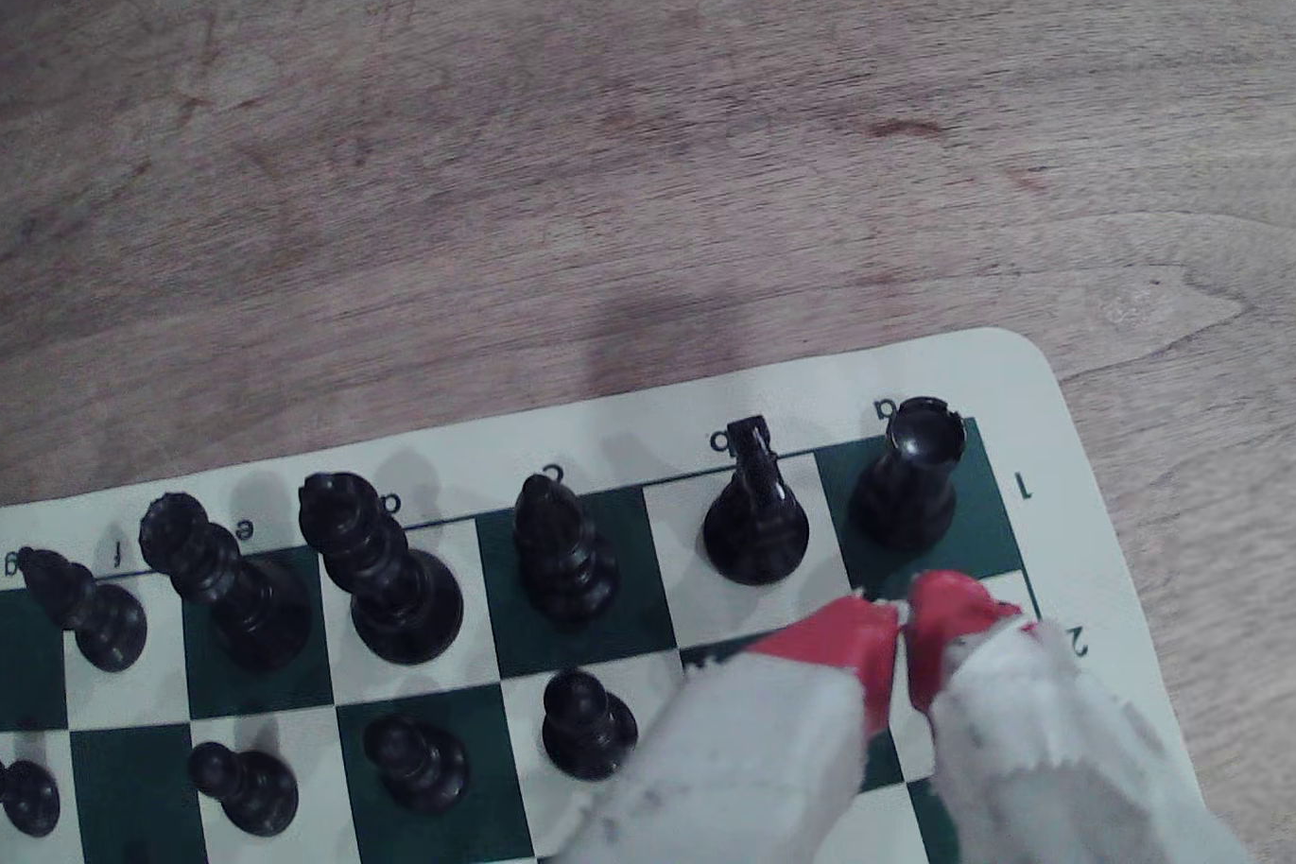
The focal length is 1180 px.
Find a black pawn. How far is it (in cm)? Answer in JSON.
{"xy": [584, 723], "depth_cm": 19.9}
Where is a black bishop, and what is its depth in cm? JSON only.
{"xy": [561, 547], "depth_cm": 21.2}
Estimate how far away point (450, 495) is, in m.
0.247
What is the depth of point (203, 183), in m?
0.290
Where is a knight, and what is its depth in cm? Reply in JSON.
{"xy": [753, 510], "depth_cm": 22.9}
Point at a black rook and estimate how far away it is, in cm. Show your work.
Pixel: (913, 476)
Edges: (878, 456), (955, 495)
Size in pixels = sqrt((955 - 878)**2 + (495 - 456)**2) = 86 px
Real size ~ 1.8 cm
Depth = focal length * real size / size in pixels = 1180 * 1.8 / 86 = 24.7 cm
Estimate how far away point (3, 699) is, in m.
0.207
